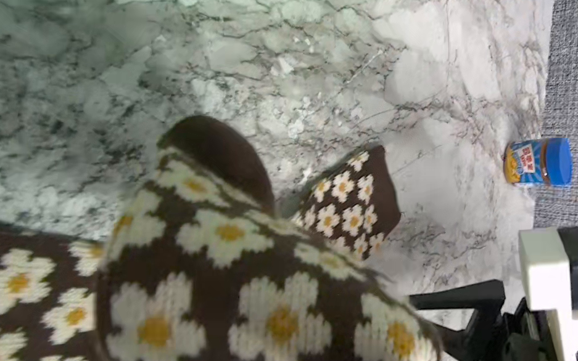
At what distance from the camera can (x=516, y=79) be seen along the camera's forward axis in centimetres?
51.2

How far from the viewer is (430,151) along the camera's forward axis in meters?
0.38

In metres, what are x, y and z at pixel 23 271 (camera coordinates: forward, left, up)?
(0.191, 0.096, -0.032)

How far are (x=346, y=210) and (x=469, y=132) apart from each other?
218mm

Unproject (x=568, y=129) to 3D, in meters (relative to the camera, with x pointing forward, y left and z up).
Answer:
(0.631, -0.491, 0.083)

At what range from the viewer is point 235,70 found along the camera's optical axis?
241mm

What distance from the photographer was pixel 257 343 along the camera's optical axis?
10.3cm

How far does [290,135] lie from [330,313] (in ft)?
0.59

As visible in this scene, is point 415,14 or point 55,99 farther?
point 415,14

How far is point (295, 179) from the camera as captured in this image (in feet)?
0.90

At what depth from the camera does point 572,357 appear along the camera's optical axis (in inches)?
6.97

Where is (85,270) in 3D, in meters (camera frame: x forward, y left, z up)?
(0.204, 0.081, -0.035)

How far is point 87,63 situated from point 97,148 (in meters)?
0.03

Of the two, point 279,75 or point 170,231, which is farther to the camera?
point 279,75

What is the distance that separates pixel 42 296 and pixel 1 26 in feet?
0.32

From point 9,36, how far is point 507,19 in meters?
0.51

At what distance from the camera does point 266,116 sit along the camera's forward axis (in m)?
0.26

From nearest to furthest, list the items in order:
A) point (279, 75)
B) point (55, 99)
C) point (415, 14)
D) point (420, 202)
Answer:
1. point (55, 99)
2. point (279, 75)
3. point (415, 14)
4. point (420, 202)

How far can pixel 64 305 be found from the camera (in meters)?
0.20

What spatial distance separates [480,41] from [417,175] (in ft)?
0.63

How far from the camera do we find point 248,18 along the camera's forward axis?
243 mm

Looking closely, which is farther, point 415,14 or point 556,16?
point 556,16

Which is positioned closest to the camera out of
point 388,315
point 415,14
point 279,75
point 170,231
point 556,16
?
point 388,315
